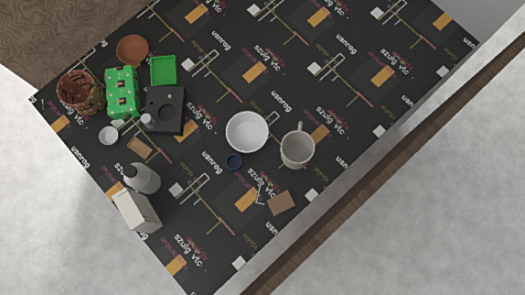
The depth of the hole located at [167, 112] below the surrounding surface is 0.7in.
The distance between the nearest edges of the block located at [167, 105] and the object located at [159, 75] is 0.4in.
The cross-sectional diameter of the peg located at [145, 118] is 1.0in.
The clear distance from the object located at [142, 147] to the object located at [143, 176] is 1.3in.
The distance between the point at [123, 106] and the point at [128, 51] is 7.6in.
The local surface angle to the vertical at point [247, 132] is 90°.
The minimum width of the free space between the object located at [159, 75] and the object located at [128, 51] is 0.4in.
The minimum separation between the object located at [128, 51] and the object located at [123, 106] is 0.5in.
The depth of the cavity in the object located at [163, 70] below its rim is 0.4in.
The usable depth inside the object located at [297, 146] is 3.6in.
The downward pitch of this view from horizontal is 76°.
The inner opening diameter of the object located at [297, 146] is 3.1in.
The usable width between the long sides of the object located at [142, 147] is 1.1in.
